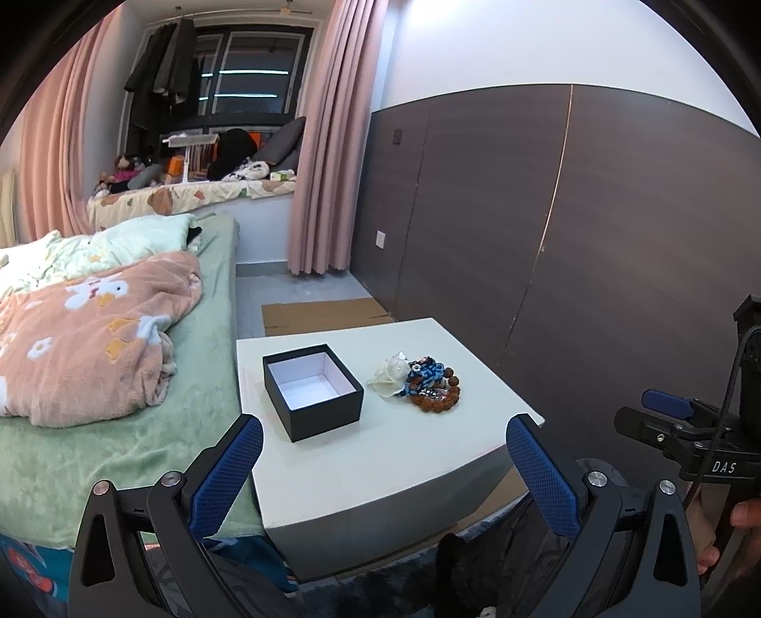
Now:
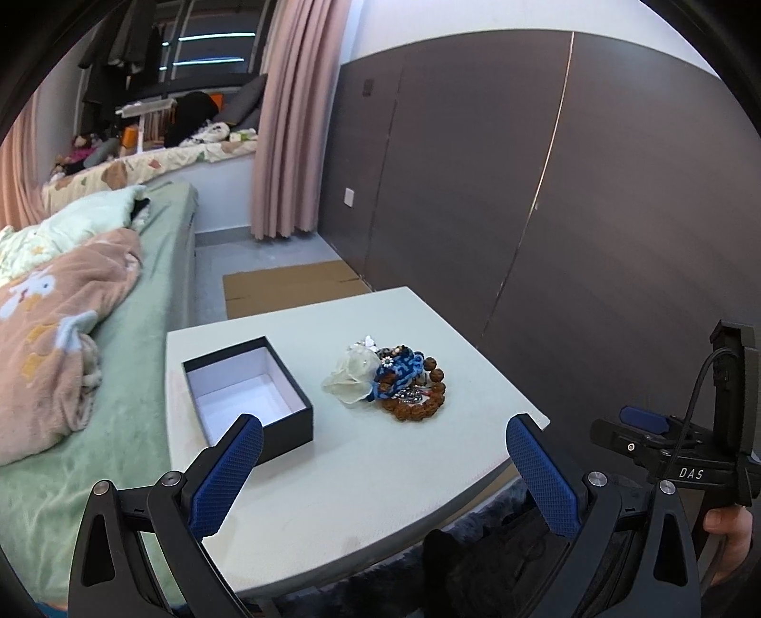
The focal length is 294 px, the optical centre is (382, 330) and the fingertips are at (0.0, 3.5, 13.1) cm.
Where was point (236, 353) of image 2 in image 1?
[303, 355]
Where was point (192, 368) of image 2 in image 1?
[271, 361]
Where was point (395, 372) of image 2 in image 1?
[422, 376]
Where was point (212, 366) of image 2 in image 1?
[285, 362]
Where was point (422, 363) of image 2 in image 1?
[442, 370]
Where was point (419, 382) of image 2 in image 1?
[440, 386]
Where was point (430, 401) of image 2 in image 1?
[447, 399]
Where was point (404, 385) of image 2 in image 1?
[429, 384]
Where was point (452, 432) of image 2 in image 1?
[464, 421]
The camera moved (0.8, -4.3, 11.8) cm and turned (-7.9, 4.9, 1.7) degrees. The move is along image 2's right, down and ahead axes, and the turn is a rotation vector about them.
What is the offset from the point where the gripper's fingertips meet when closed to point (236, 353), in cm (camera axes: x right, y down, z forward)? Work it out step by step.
Match in image 1: (303, 355)
Lens distortion: too large to triangulate
Estimated depth ≈ 29.7 cm
Right of the camera ≈ -16.2 cm
Down from the camera ≈ 2.6 cm
From the fingertips = (right, down, depth) - fingertips = (-16.2, 2.6, 29.7) - (0.0, 3.5, 13.1) = (-16.2, -0.9, 16.6) cm
Would closing now pinch that exact spot? no
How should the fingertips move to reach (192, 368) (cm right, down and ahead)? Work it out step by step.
Match in image 1: (271, 361)
Lens distortion: too large to triangulate
Estimated depth ≈ 26.4 cm
Right of the camera ≈ -20.2 cm
Down from the camera ≈ 4.1 cm
From the fingertips = (right, down, depth) - fingertips = (-20.2, 4.1, 26.4) - (0.0, 3.5, 13.1) = (-20.2, 0.6, 13.3) cm
Would closing now pinch that exact spot? no
